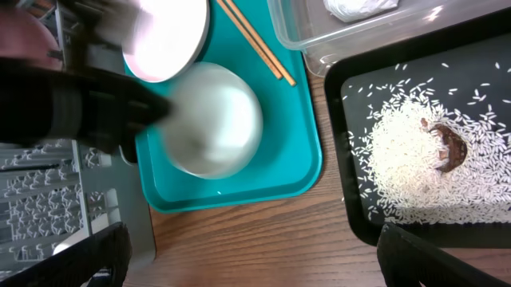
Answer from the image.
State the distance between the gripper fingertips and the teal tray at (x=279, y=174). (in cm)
The gap is 24.1 cm.
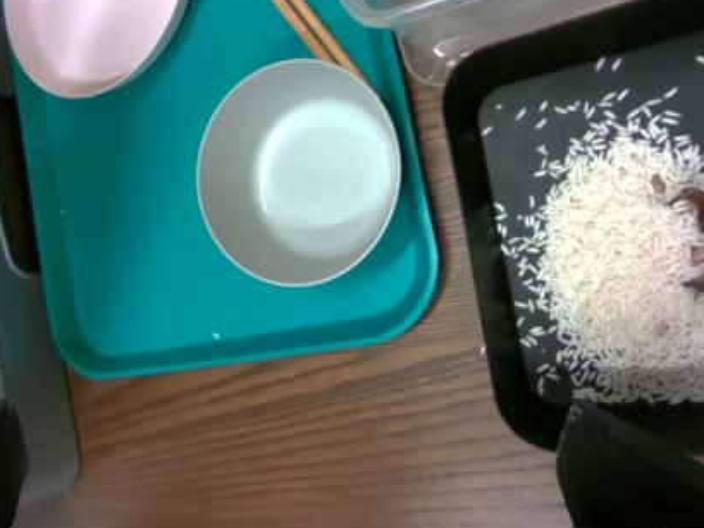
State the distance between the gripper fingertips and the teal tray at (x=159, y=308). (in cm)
The gap is 32.1 cm.
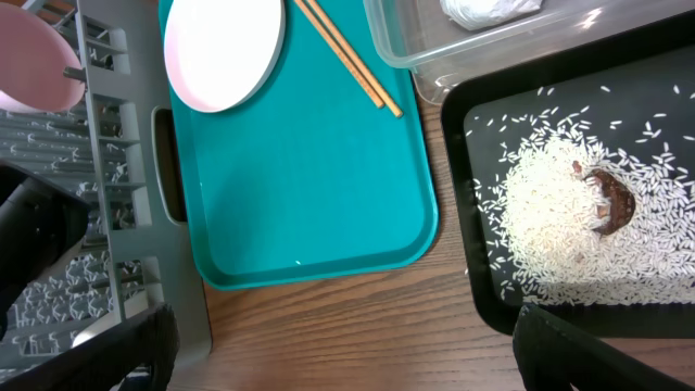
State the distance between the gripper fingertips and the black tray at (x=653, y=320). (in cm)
The gap is 25.3 cm.
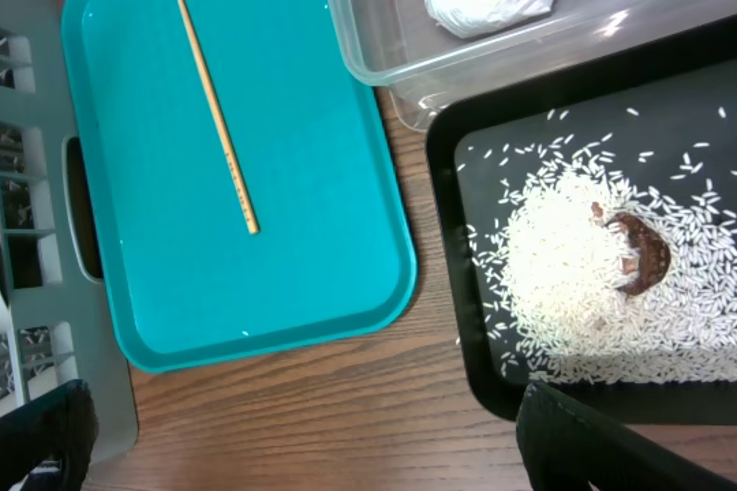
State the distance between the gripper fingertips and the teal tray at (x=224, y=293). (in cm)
The gap is 30.2 cm.
